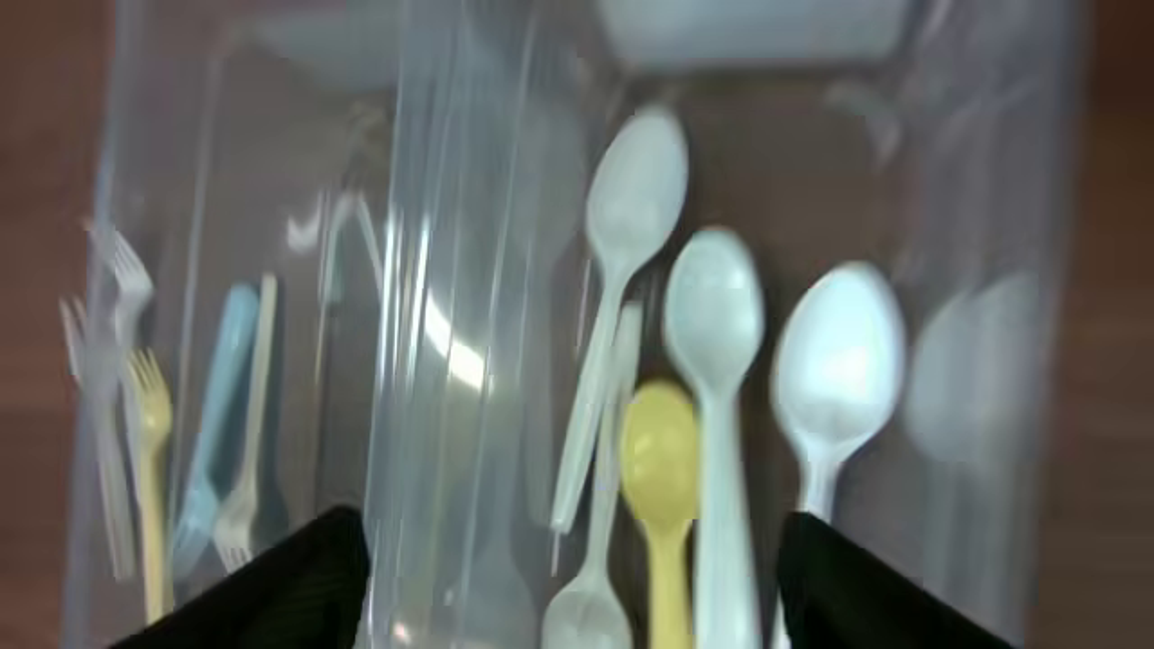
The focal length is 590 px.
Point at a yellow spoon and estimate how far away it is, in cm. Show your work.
Pixel: (662, 473)
Edges: (630, 513), (698, 513)
Size in pixels = 698 - 630 = 68 px
Actual size ≈ 2.5 cm
Distance = focal length · actual size / size in pixels = 590 · 2.5 / 68 = 21.7 cm
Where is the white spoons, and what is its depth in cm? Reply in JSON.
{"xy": [713, 307], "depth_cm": 21.1}
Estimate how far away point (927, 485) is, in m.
0.19
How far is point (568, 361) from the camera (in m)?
0.24
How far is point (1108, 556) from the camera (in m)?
0.17
